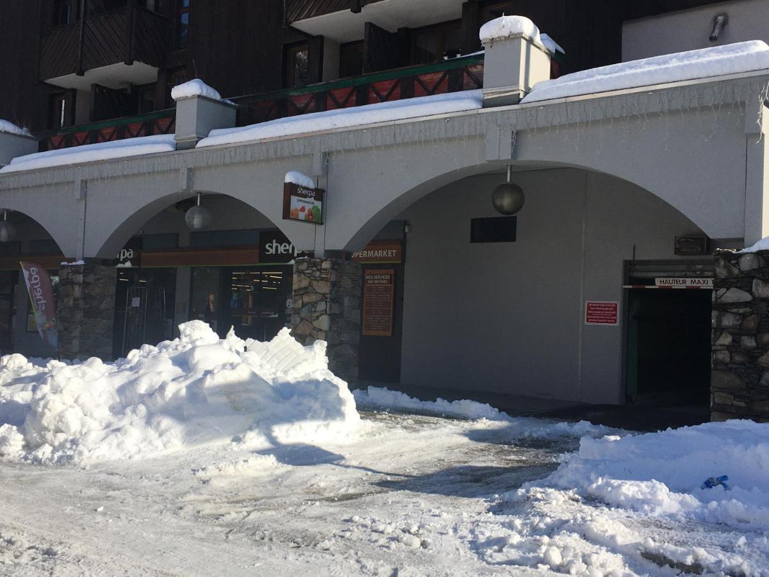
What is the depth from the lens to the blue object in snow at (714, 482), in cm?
619.5
